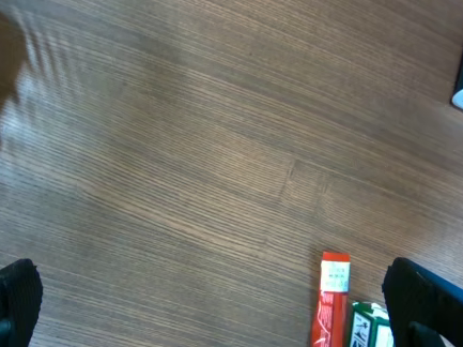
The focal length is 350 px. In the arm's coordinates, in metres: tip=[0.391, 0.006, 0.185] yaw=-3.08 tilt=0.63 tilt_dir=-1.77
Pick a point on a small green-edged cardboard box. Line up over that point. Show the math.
Small green-edged cardboard box: pixel (371, 332)
Going straight down, the gripper lands at: (169, 230)
Gap right in the image ≈ 0.160 m
Gap up in the image ≈ -0.078 m
Image right, in the arm's axes = (cos(yaw), sin(yaw)) = (cos(-3.08), sin(-3.08)) = (-0.998, -0.062)
Image up, in the arm's axes = (-sin(yaw), cos(yaw)) = (0.062, -0.998)
Move = gap right · image right + gap up · image up = 0.160 · (-0.998, -0.062) + (-0.078) · (0.062, -0.998) = (-0.165, 0.068) m
Target = tip + move = (0.391, 0.006) + (-0.165, 0.068) = (0.226, 0.074) m
Distance to move = √((-0.165)² + 0.068²) = 0.178 m
Lined up to begin with (within 0.02 m)? 0.178 ≥ 0.02, so no
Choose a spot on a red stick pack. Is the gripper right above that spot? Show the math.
Red stick pack: pixel (332, 307)
Going straight down, the gripper lands at: (169, 230)
Gap right in the image ≈ 0.141 m
Gap up in the image ≈ -0.066 m
Image right, in the arm's axes = (cos(yaw), sin(yaw)) = (cos(-3.08), sin(-3.08)) = (-0.998, -0.062)
Image up, in the arm's axes = (-sin(yaw), cos(yaw)) = (0.062, -0.998)
Move = gap right · image right + gap up · image up = 0.141 · (-0.998, -0.062) + (-0.066) · (0.062, -0.998) = (-0.145, 0.057) m
Target = tip + move = (0.391, 0.006) + (-0.145, 0.057) = (0.246, 0.063) m
Distance to move = √((-0.145)² + 0.057²) = 0.156 m
Lined up (within 0.02 m)? 0.156 ≥ 0.02, so no
